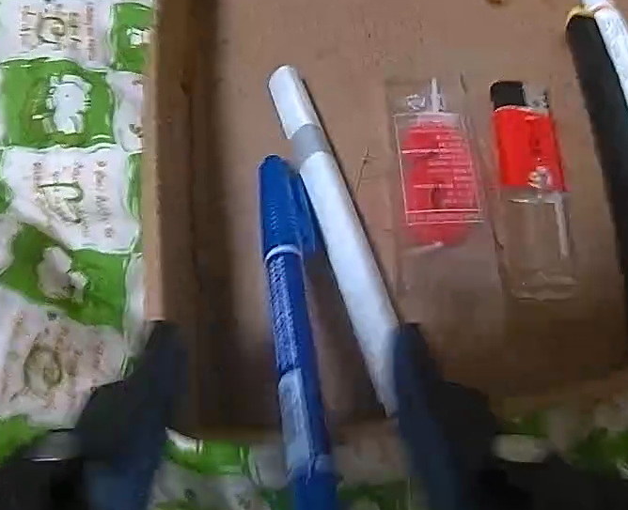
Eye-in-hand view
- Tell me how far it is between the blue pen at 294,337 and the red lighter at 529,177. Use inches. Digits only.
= 3.9
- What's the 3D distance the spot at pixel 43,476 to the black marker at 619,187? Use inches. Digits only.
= 7.5
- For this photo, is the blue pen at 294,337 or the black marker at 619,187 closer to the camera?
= blue pen
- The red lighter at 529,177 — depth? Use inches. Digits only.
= 7.1
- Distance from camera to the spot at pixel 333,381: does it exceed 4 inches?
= yes
